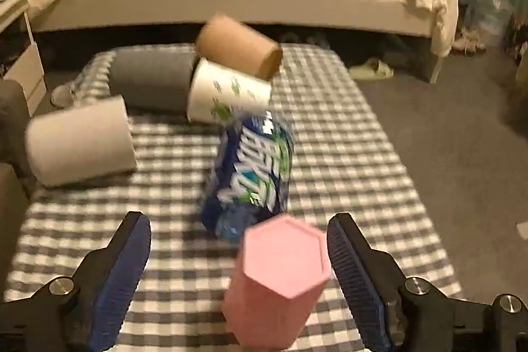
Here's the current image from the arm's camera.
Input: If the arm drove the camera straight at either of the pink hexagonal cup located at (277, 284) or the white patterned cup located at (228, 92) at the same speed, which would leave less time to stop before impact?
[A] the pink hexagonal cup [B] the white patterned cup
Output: [A] the pink hexagonal cup
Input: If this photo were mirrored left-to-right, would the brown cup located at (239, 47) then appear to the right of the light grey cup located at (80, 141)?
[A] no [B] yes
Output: [A] no
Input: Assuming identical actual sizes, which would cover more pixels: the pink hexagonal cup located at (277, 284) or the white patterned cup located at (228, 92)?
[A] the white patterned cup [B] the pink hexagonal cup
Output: [B] the pink hexagonal cup
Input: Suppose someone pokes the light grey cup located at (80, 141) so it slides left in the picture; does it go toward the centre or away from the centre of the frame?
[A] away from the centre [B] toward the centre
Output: [A] away from the centre
